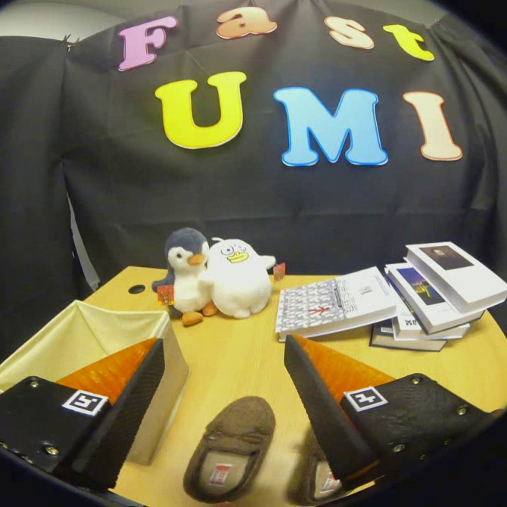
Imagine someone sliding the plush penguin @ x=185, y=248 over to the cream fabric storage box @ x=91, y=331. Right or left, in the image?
left
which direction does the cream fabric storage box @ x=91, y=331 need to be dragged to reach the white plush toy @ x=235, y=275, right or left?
right
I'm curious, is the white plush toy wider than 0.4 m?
no
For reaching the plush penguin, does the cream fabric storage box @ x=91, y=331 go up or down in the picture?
up
